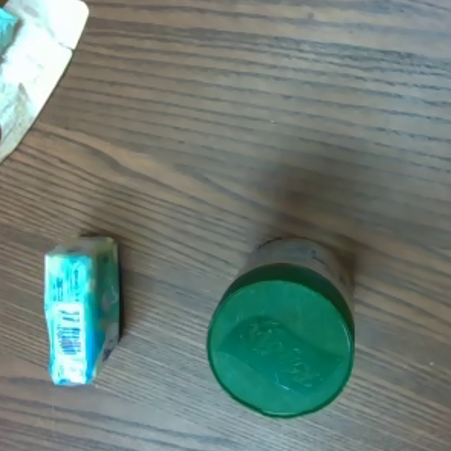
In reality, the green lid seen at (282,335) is 62mm wide.
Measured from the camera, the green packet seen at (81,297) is 267mm away.
